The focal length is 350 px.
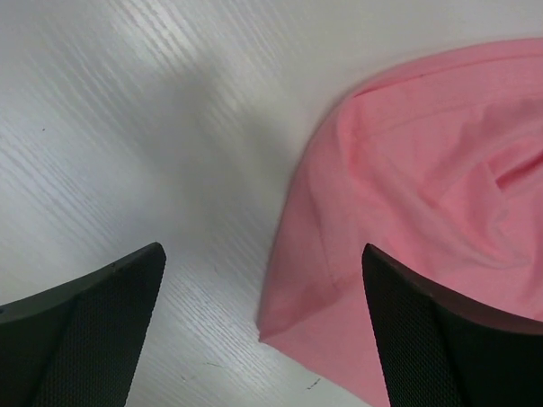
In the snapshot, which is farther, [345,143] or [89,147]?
[345,143]

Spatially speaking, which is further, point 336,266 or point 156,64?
point 336,266

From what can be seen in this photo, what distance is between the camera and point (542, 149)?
0.767 ft

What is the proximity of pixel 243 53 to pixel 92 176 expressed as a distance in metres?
0.097

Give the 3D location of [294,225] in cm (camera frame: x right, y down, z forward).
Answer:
(1.4, 1.3, 21.0)

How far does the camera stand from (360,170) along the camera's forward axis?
20.8cm

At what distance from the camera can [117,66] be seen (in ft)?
0.540

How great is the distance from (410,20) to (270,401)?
0.258 meters

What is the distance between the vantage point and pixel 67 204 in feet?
0.584

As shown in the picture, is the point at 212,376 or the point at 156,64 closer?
the point at 156,64

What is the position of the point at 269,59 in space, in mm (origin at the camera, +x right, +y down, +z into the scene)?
(-1, -72, 178)

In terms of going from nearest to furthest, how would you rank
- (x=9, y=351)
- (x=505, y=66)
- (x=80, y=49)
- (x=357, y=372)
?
1. (x=9, y=351)
2. (x=80, y=49)
3. (x=505, y=66)
4. (x=357, y=372)

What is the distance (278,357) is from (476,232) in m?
0.162

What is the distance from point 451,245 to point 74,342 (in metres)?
0.233

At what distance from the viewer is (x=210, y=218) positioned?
0.647 ft

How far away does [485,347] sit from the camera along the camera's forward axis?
2.40 inches

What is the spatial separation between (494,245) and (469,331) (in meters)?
0.221

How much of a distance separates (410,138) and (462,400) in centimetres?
16.6

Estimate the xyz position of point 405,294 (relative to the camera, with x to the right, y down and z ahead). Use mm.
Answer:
(38, 26, 99)

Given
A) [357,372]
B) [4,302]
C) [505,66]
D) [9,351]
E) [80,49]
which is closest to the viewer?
[9,351]

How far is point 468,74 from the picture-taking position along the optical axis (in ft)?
0.672

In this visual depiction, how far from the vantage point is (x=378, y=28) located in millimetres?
185

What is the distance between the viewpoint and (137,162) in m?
0.179
